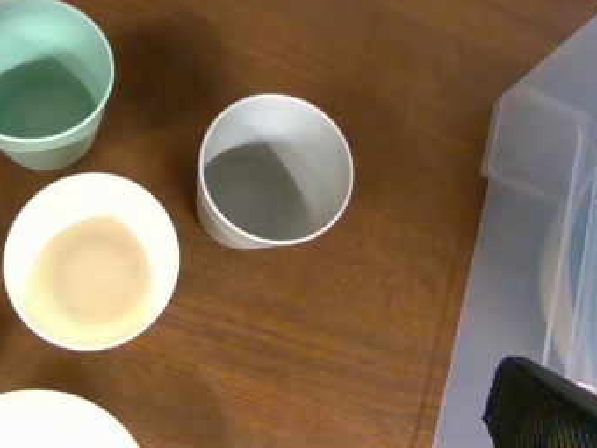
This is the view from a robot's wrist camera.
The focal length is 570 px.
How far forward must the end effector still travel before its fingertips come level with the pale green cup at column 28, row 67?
roughly 25.3 centimetres
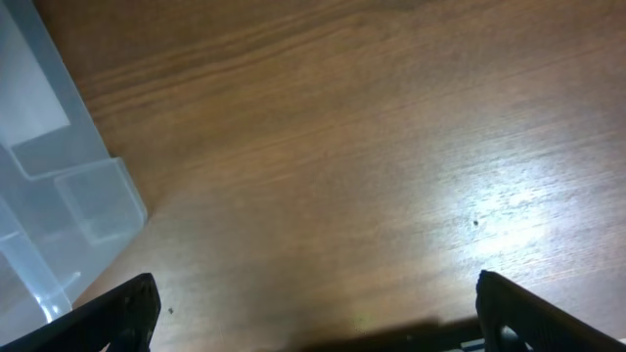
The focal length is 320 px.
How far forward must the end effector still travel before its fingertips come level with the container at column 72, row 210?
roughly 19.5 centimetres
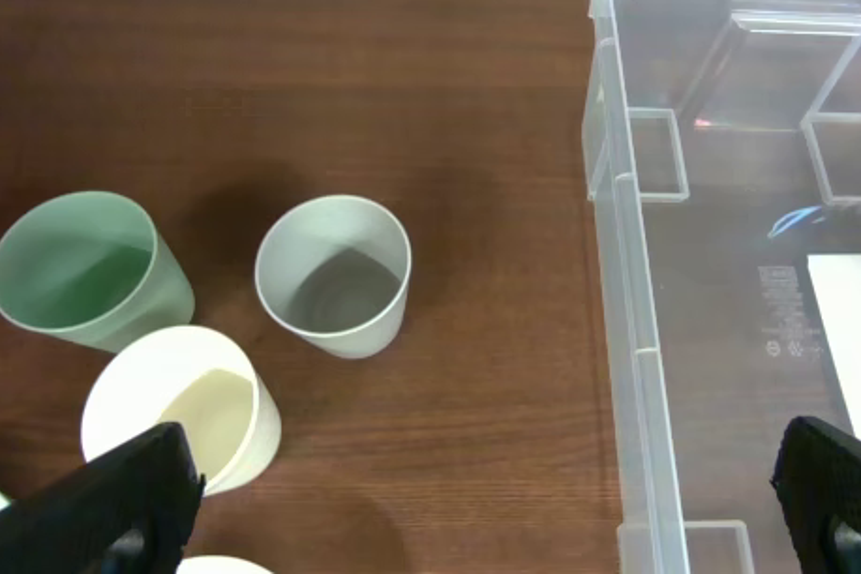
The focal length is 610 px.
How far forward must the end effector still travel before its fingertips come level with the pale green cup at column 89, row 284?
roughly 23.6 centimetres
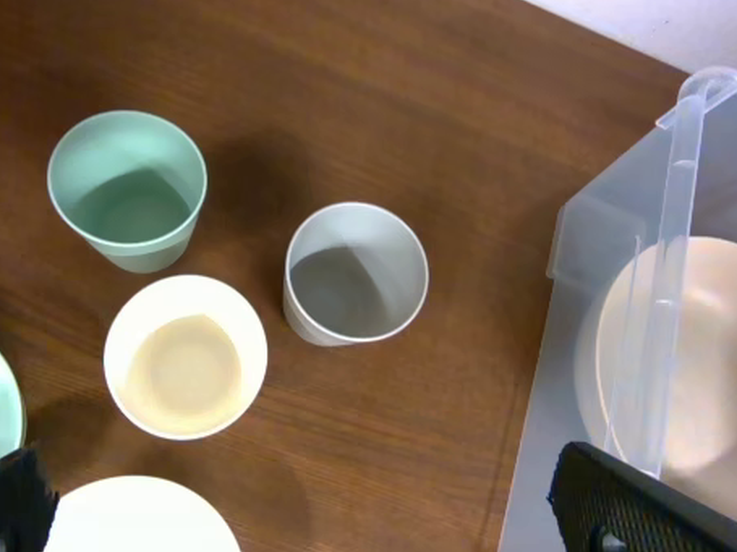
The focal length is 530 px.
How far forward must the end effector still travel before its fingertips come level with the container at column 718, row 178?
roughly 27.6 centimetres
